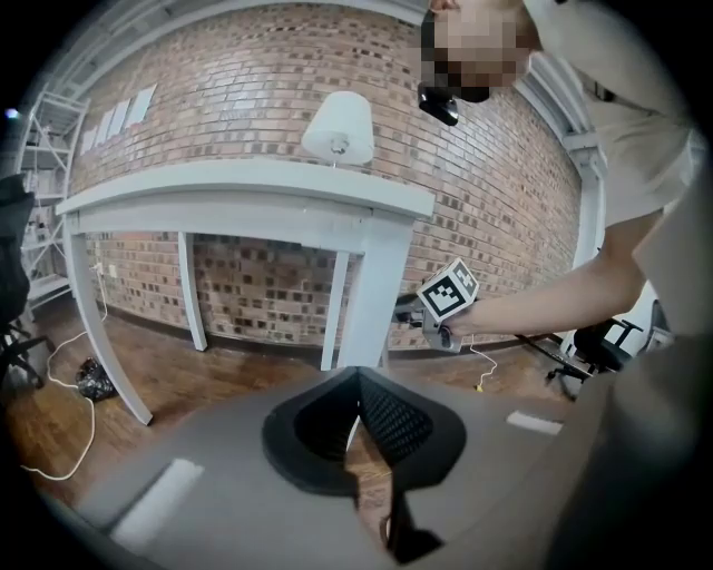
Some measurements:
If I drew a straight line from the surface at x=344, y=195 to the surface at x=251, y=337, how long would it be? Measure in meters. 0.958 m
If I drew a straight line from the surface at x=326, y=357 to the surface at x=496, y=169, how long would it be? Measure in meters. 1.525 m
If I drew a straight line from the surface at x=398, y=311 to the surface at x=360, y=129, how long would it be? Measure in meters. 0.482 m
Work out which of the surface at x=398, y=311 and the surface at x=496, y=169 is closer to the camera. the surface at x=398, y=311
